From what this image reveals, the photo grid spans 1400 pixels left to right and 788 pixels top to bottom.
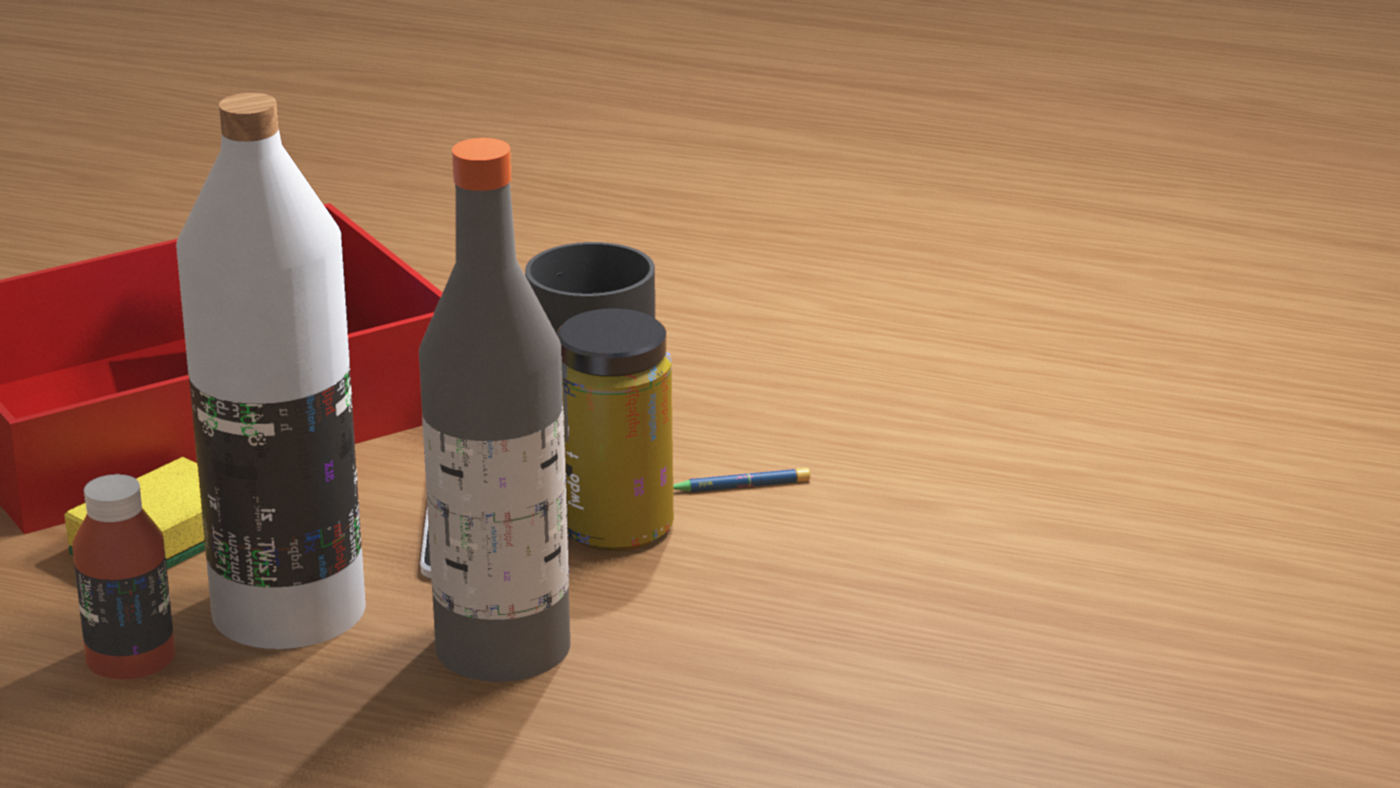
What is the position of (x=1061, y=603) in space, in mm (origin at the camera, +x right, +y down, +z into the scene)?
(208, 120, 1741)

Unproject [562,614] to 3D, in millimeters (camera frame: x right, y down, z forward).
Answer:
(-76, 122, 1679)

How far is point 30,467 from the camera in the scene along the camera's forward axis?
1.81 metres

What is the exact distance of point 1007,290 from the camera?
2.12 metres

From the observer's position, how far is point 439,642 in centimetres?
168.4

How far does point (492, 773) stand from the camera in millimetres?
1591

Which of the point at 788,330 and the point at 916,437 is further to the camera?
the point at 788,330

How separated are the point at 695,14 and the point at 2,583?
1.05 meters

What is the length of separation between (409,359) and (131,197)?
1.490 feet

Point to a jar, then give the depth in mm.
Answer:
(617, 428), 1755 mm

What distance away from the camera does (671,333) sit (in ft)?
6.77

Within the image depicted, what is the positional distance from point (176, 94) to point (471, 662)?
0.94 metres

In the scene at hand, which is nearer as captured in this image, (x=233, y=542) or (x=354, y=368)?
(x=233, y=542)

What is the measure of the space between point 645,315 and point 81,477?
1.173ft

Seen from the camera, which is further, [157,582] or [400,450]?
[400,450]

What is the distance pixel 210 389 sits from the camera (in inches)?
64.58

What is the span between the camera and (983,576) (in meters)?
1.77

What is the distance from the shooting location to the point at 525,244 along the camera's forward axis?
2198mm
